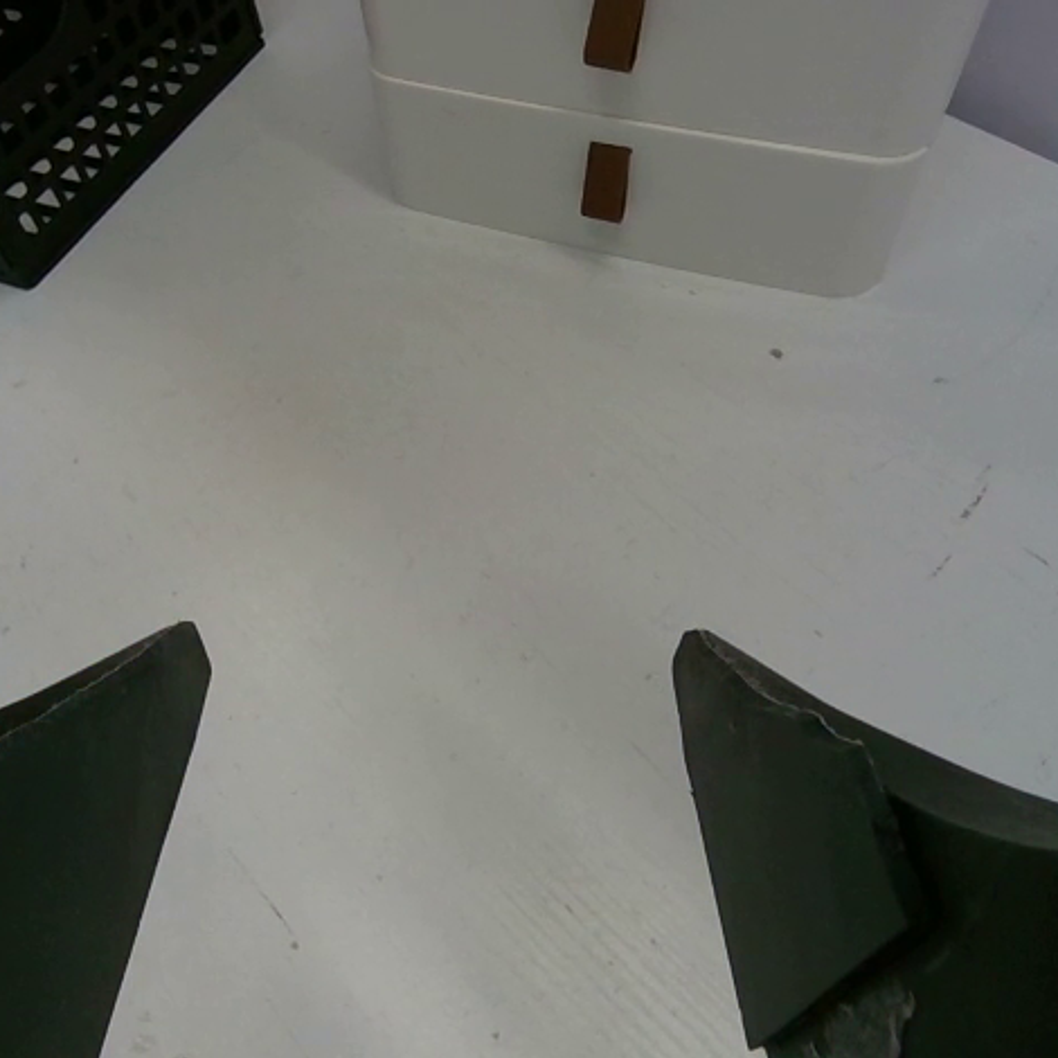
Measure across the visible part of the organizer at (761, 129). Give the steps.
Real span ≈ 25.7 cm
Edge pixels: (390, 147), (926, 147)
Apparent span = 926 − 390 = 536 px
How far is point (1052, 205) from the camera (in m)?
0.458
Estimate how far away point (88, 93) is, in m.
0.480
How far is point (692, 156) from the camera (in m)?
0.399
